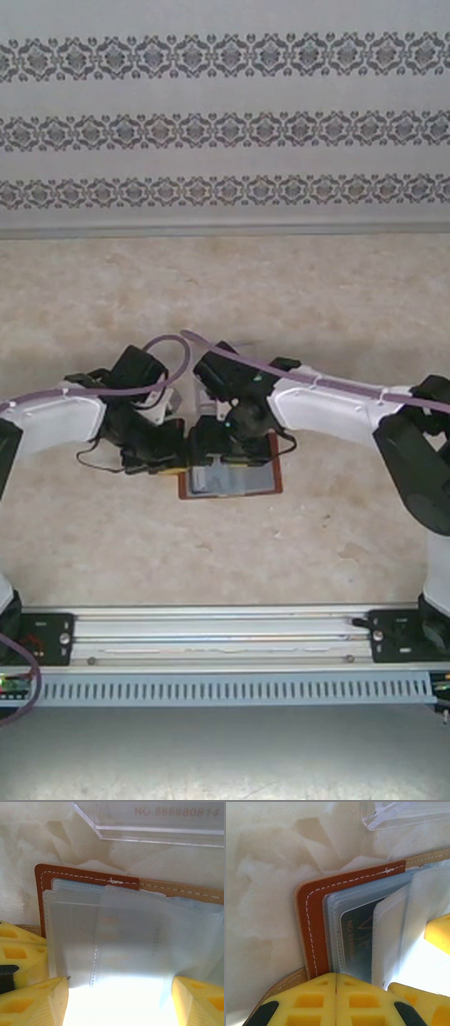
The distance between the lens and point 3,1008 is 3 inches.
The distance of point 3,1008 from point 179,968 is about 3 inches.
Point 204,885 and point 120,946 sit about 2 inches from each other.
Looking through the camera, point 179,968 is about 3 inches away.
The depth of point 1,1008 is 3 inches.
